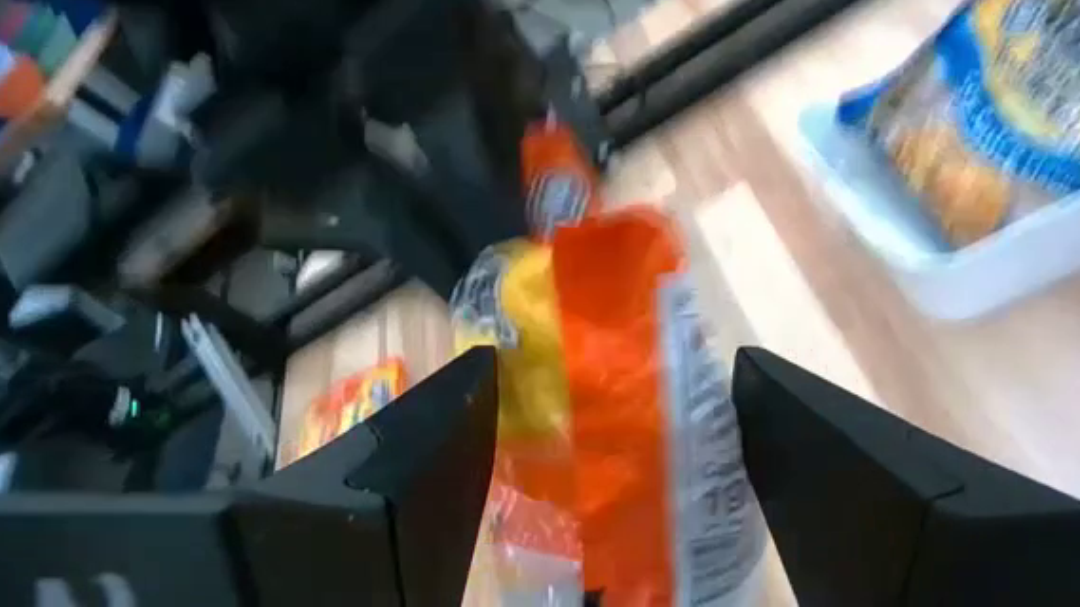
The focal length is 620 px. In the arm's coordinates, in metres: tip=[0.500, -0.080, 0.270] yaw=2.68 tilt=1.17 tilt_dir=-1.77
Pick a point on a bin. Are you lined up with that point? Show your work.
Bin: at (1012, 249)
Going straight down, the gripper lands at: (620, 373)
Gap right in the image ≈ 0.109 m
Gap up in the image ≈ 0.131 m
Image right, in the arm's axes = (cos(yaw), sin(yaw)) = (cos(2.68), sin(2.68)) = (-0.895, 0.445)
Image up, in the arm's axes = (-sin(yaw), cos(yaw)) = (-0.445, -0.895)
Move = gap right × image right + gap up × image up = 0.109 × (-0.895, 0.445) + 0.131 × (-0.445, -0.895) = (-0.156, -0.069) m
Goal = tip + move = (0.500, -0.080) + (-0.156, -0.069) = (0.344, -0.149) m
Length of the move = √((-0.156)² + (-0.069)²) = 0.171 m
Lined up (within 0.02 m)? 0.171 ≥ 0.02, so no
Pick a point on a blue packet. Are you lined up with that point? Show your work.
Blue packet: at (991, 95)
Going straight down, the gripper lands at: (620, 373)
Gap right in the image ≈ 0.136 m
Gap up in the image ≈ 0.209 m
Image right, in the arm's axes = (cos(yaw), sin(yaw)) = (cos(2.68), sin(2.68)) = (-0.895, 0.445)
Image up, in the arm's axes = (-sin(yaw), cos(yaw)) = (-0.445, -0.895)
Move = gap right × image right + gap up × image up = 0.136 × (-0.895, 0.445) + 0.209 × (-0.445, -0.895) = (-0.215, -0.127) m
Goal = tip + move = (0.500, -0.080) + (-0.215, -0.127) = (0.285, -0.207) m
Length of the move = √((-0.215)² + (-0.127)²) = 0.250 m
Lined up (within 0.02 m)? 0.250 ≥ 0.02, so no
